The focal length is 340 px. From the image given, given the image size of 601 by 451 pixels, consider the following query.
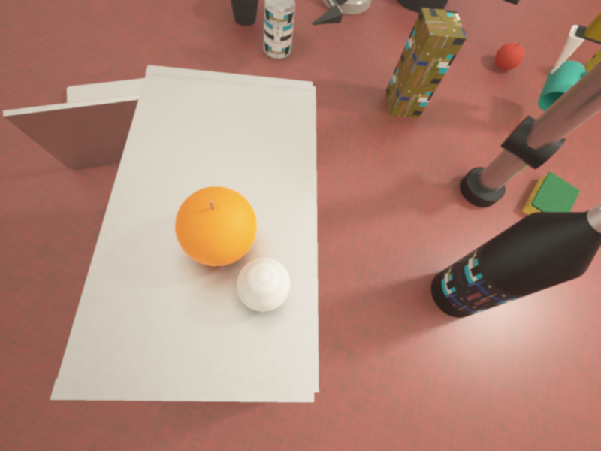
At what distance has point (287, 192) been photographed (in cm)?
31.8

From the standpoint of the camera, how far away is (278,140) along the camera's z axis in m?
0.34

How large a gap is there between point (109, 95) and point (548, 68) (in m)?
1.11

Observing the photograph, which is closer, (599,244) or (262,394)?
(262,394)

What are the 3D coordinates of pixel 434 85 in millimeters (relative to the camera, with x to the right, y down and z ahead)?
(279, -291, 714)

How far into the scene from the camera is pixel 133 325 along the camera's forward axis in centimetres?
25.4

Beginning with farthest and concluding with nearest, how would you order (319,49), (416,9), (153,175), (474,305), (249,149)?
(416,9), (319,49), (474,305), (249,149), (153,175)

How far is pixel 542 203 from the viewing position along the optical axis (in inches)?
27.25

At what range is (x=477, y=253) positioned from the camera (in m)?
0.50

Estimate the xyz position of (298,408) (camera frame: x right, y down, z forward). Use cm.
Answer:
(-0.3, 27.3, 51.2)

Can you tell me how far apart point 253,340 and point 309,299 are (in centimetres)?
5.4

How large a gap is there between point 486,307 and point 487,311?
0.11m

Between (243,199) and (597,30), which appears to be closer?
(243,199)

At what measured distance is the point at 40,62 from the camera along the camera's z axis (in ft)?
2.43

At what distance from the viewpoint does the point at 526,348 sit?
592mm

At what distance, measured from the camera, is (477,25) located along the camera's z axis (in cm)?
98.4

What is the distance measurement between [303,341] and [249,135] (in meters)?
0.20

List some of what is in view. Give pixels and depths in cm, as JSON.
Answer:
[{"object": "box", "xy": [424, 61], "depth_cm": 65.9}, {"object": "can", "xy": [278, 27], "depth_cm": 75.3}, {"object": "ball", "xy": [263, 284], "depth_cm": 23.8}, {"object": "sponge", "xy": [551, 195], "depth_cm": 70.3}]
